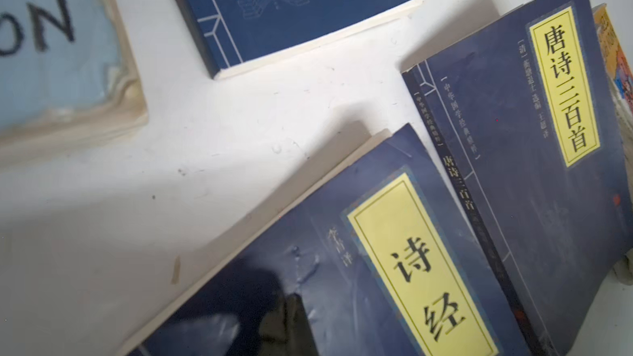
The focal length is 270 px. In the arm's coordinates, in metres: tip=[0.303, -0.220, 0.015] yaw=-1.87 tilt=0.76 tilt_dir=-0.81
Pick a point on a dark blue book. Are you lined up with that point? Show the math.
Dark blue book: pixel (512, 94)
Going straight down, the gripper lands at: (268, 296)
Error right in the picture: about 0.151 m
Error up in the picture: about 0.096 m
Picture right, in the arm's axes = (cos(yaw), sin(yaw)) = (cos(-1.87), sin(-1.87)) = (-0.295, -0.956)
Picture up, in the arm's axes = (-sin(yaw), cos(yaw)) = (0.956, -0.295)
Move = error right * picture right + error up * picture up = 0.151 * (-0.295, -0.956) + 0.096 * (0.956, -0.295) = (0.047, -0.173) m
New position = tip + move = (0.303, -0.220) + (0.047, -0.173) = (0.350, -0.393) m
Length of the move = sqrt(0.047^2 + (-0.173)^2) = 0.179 m
Lined up (within 0.02 m)? 0.179 >= 0.02, so no
